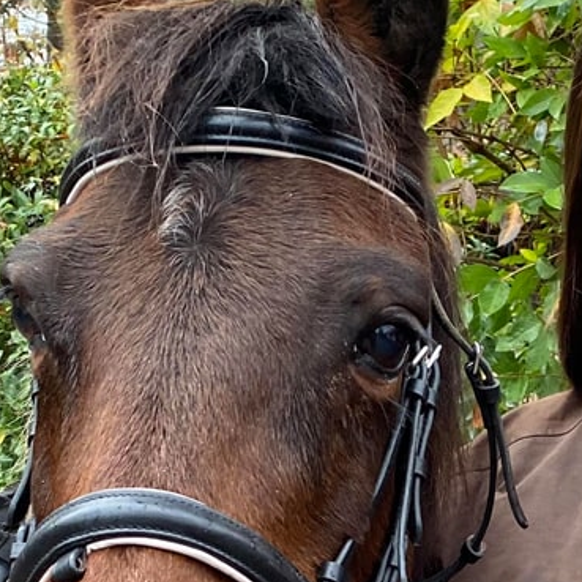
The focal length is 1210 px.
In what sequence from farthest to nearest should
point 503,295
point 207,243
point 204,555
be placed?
point 503,295 → point 207,243 → point 204,555

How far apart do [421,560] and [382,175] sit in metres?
0.61

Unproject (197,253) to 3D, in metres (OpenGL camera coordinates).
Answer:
(-0.12, 0.05, -1.58)

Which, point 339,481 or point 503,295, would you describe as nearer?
point 339,481

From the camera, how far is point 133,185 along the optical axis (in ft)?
5.61

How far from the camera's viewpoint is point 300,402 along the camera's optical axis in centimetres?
151

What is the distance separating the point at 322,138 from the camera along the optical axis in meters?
1.77

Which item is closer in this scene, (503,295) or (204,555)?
(204,555)

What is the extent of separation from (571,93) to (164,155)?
0.72 meters

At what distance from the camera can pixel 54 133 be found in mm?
5009

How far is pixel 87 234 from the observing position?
5.50 feet

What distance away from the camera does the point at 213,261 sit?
1.57 metres

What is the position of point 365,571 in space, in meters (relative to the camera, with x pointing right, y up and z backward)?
(0.10, -0.38, -1.64)

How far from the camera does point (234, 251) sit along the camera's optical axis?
62.2 inches

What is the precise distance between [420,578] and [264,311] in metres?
0.61

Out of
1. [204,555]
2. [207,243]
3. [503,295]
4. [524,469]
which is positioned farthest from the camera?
[503,295]

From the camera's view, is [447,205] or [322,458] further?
[447,205]

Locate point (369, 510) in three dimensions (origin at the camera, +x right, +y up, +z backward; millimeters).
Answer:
(105, -294, -1613)

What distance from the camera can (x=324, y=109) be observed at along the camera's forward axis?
177cm

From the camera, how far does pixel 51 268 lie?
5.41 feet

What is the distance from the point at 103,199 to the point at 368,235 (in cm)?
37

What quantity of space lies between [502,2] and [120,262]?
5.14ft

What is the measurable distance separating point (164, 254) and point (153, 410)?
236 millimetres
